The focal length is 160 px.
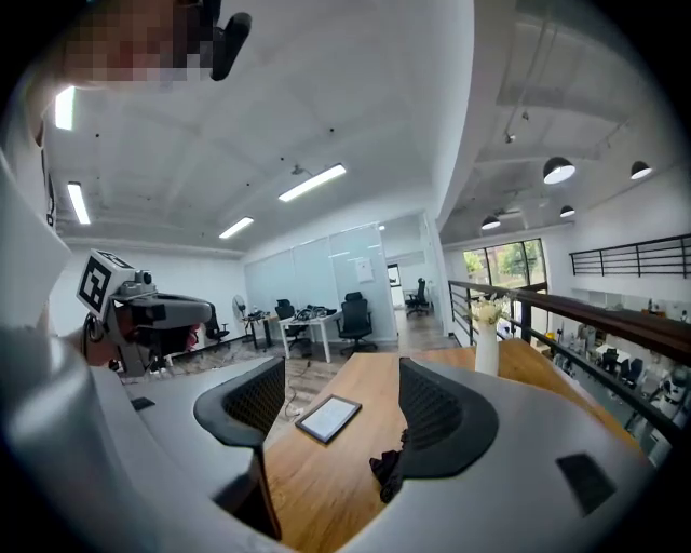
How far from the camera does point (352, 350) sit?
2.673 m

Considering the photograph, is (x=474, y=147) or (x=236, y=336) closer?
(x=474, y=147)

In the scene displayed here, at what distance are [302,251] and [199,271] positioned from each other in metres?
3.009

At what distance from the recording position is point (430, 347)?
2.348m

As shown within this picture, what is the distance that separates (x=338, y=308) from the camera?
3335 millimetres

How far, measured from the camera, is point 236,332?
416.1 cm

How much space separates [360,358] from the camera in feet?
3.080

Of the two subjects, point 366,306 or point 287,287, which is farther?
point 287,287

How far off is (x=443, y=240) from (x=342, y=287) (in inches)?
142.53

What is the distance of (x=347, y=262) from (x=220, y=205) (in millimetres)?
3471

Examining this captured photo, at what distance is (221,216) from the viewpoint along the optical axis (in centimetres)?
373.6

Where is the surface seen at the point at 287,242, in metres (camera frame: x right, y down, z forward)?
(-1.426, -0.848, 3.870)

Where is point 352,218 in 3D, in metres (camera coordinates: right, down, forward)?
(0.145, -1.176, 3.198)

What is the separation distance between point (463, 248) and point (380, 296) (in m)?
3.657

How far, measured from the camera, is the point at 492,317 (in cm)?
41.5

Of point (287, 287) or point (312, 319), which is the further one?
point (287, 287)

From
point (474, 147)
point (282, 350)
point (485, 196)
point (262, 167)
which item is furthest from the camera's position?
point (485, 196)

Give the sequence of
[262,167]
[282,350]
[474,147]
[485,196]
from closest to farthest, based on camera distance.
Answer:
[474,147] < [262,167] < [282,350] < [485,196]

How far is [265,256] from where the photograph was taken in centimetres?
421.0

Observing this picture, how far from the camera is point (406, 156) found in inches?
101.89

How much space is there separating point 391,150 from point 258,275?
14.459ft

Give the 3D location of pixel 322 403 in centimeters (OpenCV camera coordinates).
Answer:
(-9.2, 50.4, 55.1)

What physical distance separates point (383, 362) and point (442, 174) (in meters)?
2.108
